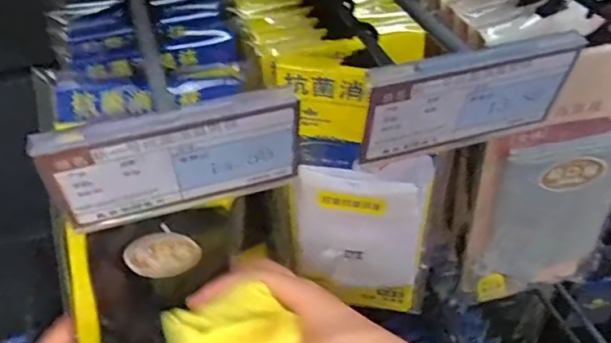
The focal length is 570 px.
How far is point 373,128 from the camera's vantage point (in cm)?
19.8

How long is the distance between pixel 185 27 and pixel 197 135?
0.202 metres

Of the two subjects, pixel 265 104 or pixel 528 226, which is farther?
pixel 528 226

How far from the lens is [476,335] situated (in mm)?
570

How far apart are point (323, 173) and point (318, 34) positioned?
0.090 meters

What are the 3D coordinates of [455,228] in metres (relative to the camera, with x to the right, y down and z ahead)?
(0.121, 0.046, 0.459)

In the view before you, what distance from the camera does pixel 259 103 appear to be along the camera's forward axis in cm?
17.5

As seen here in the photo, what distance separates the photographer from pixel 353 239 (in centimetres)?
40.5

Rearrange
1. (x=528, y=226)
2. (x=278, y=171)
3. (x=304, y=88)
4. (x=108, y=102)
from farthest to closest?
(x=528, y=226), (x=304, y=88), (x=108, y=102), (x=278, y=171)

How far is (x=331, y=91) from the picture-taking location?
31.7cm

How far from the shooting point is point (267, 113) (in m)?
0.177

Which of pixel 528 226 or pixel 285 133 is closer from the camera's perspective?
pixel 285 133

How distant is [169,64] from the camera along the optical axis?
1.110 ft

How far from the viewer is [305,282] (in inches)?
14.43

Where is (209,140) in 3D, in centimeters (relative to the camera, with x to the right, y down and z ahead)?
(-3.0, -1.0, 17.9)

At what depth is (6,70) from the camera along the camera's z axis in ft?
1.643

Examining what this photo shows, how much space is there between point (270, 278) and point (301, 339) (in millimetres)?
48

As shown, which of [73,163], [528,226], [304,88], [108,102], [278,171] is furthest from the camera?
[528,226]

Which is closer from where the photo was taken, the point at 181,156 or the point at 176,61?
the point at 181,156

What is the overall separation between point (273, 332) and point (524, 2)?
0.247m

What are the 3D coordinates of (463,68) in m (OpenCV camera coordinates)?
(0.052, -0.034, 0.187)

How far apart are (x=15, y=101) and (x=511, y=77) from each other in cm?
47.1

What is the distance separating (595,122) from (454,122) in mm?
173
